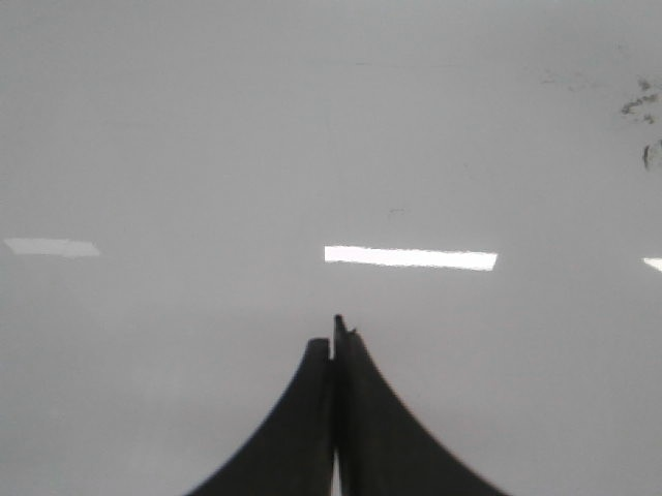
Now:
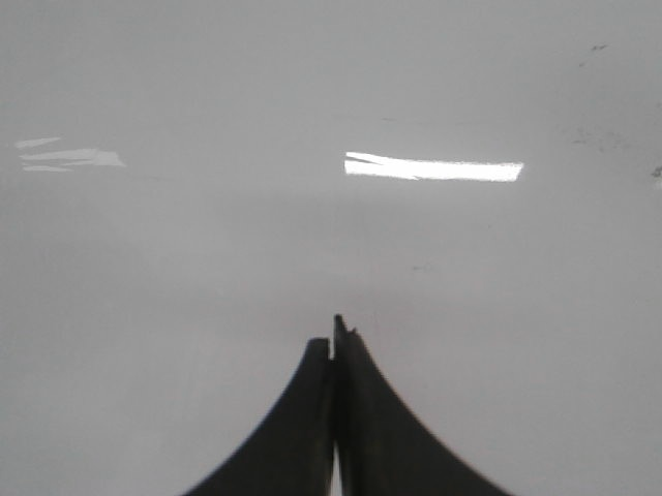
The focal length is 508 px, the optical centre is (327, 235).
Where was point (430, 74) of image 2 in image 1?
[402, 24]
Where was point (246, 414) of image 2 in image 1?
[209, 378]
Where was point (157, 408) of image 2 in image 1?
[108, 375]
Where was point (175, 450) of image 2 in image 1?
[125, 424]
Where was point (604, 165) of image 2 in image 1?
[575, 103]
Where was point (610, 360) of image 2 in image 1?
[602, 299]
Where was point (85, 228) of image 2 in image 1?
[45, 179]
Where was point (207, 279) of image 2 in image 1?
[172, 228]
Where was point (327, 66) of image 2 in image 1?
[301, 18]
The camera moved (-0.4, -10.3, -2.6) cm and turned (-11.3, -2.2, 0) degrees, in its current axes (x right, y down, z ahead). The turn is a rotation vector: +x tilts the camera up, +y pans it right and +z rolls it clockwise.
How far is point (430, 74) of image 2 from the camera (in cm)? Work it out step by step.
Same point in image 1: (402, 24)
Lens distortion: small
Corrected for the turn = (402, 24) rotated by (11.3, 2.2, 0) degrees = (432, -108)
Shift in y = -108 − 74 = -182 px
Pixels from centre = -108 − 235 = -343 px
Depth = (focal length × move down − pixels from centre × move ahead) / shift = (508 × (-10.3) − (-343) × (-2.6)) / (-182) = (-5232.4 − 891.8) / (-182) = -6124.2 / (-182) = 33.6 cm
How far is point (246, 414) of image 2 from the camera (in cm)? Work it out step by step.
Same point in image 1: (209, 378)
Lens distortion: small
Corrected for the turn = (209, 378) rotated by (11.3, 2.2, 0) degrees = (233, 274)
Shift in y = 274 − 414 = -140 px
Pixels from centre = 274 − 235 = 39 px
Depth = (focal length × move down − pixels from centre × move ahead) / shift = (508 × (-10.3) − 39 × (-2.6)) / (-140) = (-5232.4 − (-101.4)) / (-140) = -5131 / (-140) = 36.6 cm
